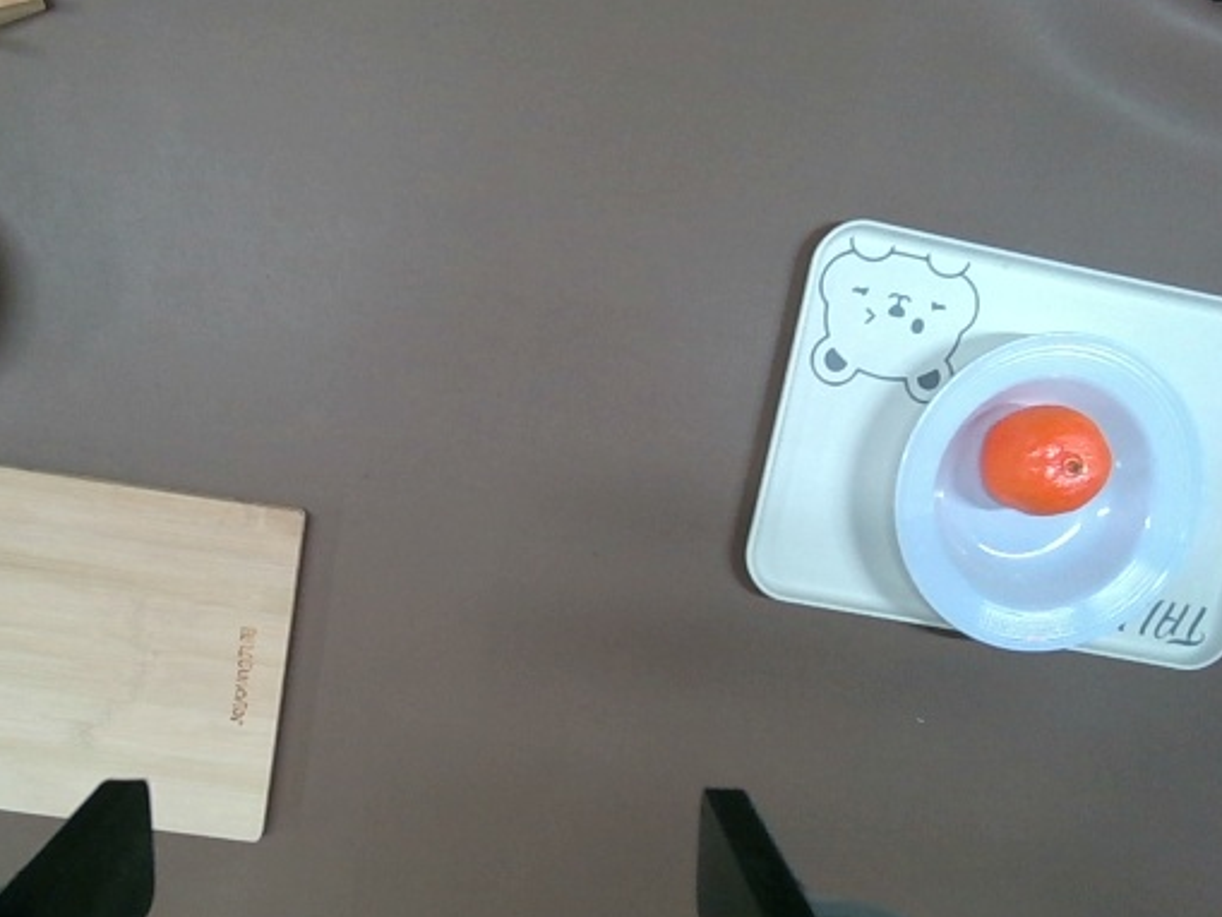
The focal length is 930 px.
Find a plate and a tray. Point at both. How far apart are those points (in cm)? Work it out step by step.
Plate: at (1019, 579), depth ≈ 67.1 cm
Tray: at (97, 627), depth ≈ 62.8 cm
Gap across the image ≈ 65.1 cm
Depth gap = 67.1 - 62.8 = 4.3 cm
Distance = √(gap across the image² + depth gap²) = √(65.1² + 4.3²) = 65.2 cm
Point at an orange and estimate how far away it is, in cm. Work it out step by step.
Pixel: (1045, 459)
Edges: (1045, 406), (1045, 514)
Apparent span = 514 - 406 = 108 px
Real span ≈ 7.2 cm
Distance = focal length · real span / apparent span = 930 · 7.2 / 108 = 62.0 cm
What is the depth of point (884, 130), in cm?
62.5
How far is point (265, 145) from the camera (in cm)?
60.4
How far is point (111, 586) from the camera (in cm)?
62.5
